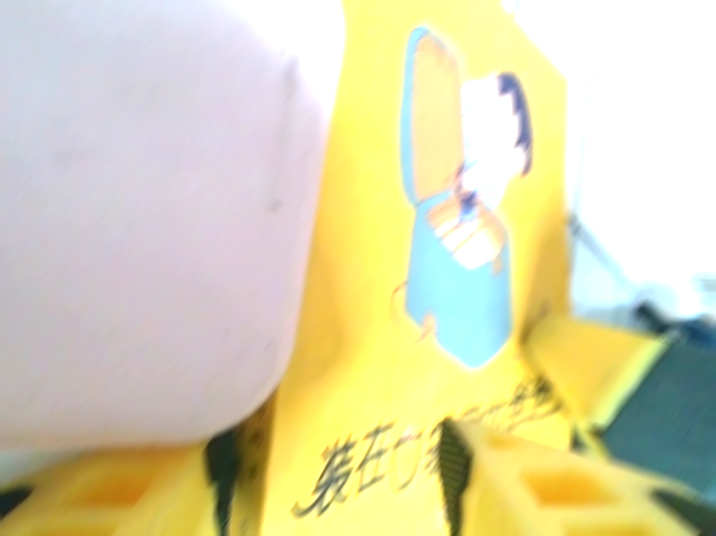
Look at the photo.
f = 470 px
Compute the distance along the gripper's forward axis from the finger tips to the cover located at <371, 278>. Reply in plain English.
3.4 centimeters or so.
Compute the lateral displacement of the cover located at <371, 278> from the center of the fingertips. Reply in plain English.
0.8 centimeters right, roughly.
